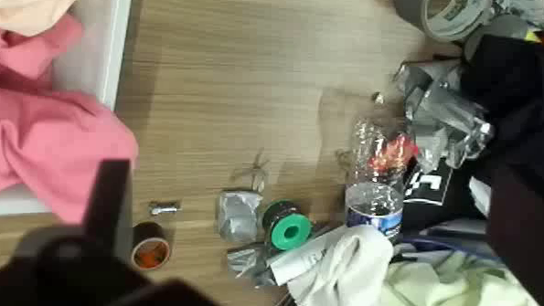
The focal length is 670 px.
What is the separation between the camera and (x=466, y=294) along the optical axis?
0.816 m

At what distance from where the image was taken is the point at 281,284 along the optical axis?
79.8cm

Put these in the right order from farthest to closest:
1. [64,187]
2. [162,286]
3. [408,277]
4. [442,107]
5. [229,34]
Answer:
[408,277] > [442,107] > [229,34] > [64,187] > [162,286]

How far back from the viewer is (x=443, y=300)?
2.670 ft

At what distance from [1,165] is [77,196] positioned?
0.213ft

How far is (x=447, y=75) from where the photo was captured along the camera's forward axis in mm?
765

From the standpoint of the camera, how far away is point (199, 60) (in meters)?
0.642

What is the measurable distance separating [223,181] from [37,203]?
0.243 meters

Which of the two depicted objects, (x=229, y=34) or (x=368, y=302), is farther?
(x=368, y=302)

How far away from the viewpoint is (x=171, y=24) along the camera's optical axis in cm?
60.9

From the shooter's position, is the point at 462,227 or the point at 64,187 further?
the point at 462,227

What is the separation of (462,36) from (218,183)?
0.975 feet

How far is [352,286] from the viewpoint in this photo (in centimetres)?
79.6

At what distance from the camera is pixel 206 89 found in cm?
66.3

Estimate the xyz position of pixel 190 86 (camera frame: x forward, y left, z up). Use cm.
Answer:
(65.4, 8.0, 6.6)

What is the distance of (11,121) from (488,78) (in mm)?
495

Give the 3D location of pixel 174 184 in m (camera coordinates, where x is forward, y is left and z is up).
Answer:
(0.710, 0.104, -0.034)

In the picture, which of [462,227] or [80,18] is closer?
[80,18]

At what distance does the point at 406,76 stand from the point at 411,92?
2.1 centimetres

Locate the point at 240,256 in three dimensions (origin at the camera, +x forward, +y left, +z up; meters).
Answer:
(0.793, 0.039, -0.119)

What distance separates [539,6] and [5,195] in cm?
58.5

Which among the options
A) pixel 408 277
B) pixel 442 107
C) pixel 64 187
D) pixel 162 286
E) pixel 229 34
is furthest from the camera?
pixel 408 277

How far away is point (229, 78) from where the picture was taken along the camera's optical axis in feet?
2.191
